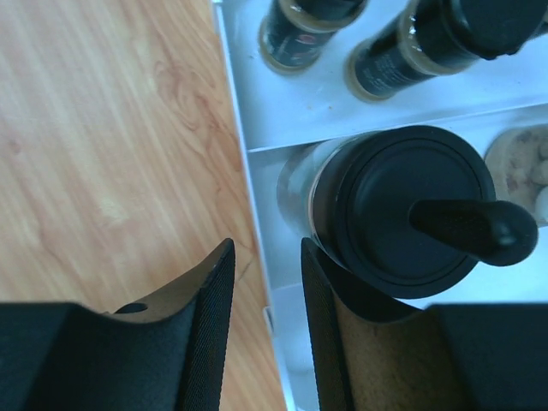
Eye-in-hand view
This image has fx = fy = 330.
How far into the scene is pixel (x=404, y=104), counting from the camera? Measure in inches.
8.8 in
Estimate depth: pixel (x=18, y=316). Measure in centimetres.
3.3 cm
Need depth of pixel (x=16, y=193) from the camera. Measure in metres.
0.198 m
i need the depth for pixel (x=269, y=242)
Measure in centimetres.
21.9 cm
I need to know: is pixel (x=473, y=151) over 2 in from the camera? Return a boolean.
True
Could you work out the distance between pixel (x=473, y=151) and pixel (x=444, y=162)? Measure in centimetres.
1.1 cm
